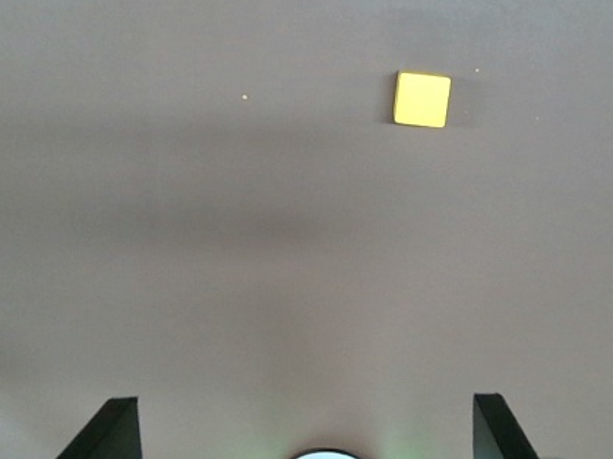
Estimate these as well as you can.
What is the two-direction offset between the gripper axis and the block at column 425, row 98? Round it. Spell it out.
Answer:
Right: nine centimetres, up: eleven centimetres
